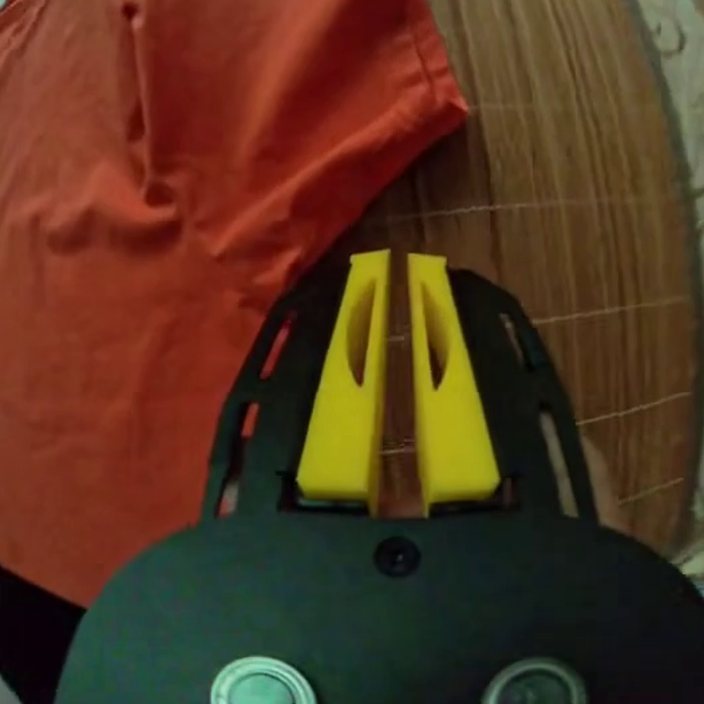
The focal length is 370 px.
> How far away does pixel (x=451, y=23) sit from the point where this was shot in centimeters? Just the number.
15.9
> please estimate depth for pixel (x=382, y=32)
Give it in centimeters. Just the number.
15.9
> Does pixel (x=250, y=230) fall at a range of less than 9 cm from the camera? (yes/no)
No
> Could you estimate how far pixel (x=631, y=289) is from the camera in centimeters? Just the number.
17.8
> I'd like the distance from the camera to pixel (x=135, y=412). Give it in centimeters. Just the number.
22.0
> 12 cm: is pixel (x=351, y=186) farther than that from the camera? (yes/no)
Yes
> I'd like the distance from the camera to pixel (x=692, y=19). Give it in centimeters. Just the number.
11.5
